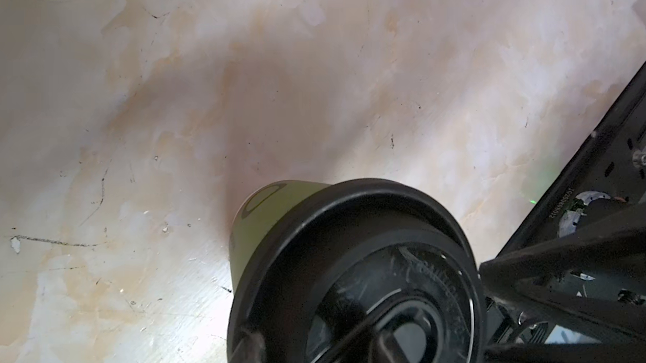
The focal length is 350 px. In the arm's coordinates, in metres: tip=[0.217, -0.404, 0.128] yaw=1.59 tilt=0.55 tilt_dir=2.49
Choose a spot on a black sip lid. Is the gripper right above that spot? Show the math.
Black sip lid: pixel (393, 271)
Spot straight below the gripper: (311, 360)
Offset right in the picture ≈ 0.023 m
Offset up in the picture ≈ 0.021 m
Picture right, in the arm's axes = (cos(yaw), sin(yaw)) = (cos(1.59), sin(1.59)) = (-0.019, 1.000)
Picture up, in the arm's axes = (-sin(yaw), cos(yaw)) = (-1.000, -0.019)
Move = offset right * picture right + offset up * picture up = 0.023 * (-0.019, 1.000) + 0.021 * (-1.000, -0.019) = (-0.021, 0.023) m
New position = tip + move = (0.217, -0.404) + (-0.021, 0.023) = (0.196, -0.381) m
Distance to move = sqrt((-0.021)^2 + 0.023^2) = 0.031 m
Lined up (within 0.02 m)? 0.031 >= 0.02, so no
